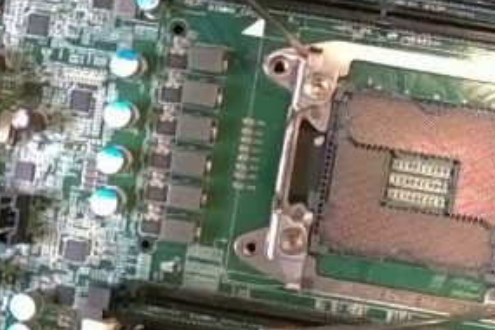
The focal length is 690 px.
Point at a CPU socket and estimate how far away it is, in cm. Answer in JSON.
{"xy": [447, 171], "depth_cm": 20.7}
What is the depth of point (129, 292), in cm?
20.1
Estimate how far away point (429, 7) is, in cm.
20.4
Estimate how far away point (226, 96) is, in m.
0.209
